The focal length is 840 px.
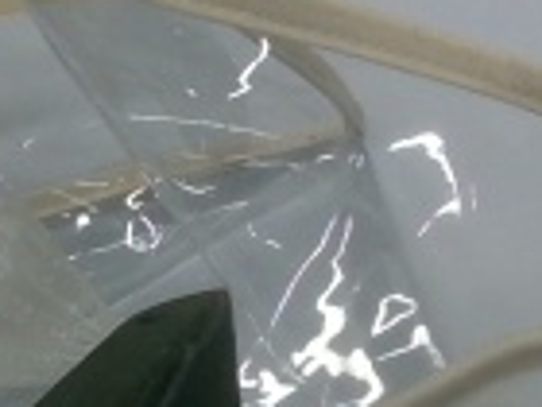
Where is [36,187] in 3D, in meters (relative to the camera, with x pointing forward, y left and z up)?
(0.343, 0.084, 0.005)

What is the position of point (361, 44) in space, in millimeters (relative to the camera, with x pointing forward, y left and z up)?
(191, -21, 35)

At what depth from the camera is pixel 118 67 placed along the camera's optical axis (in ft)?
1.19

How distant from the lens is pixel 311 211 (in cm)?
34.4

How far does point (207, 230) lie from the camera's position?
1.111ft

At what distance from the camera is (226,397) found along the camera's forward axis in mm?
94

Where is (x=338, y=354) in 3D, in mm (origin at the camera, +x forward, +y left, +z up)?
(322, -26, -58)

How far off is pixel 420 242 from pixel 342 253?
0.03 meters

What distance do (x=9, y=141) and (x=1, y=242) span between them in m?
0.08

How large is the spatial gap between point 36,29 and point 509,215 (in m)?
0.20

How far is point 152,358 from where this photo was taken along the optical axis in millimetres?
85

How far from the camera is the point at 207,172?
347 mm

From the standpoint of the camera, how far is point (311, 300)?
330mm

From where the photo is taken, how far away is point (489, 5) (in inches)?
15.50

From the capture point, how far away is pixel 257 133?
355 mm

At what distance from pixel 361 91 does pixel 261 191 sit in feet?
0.22
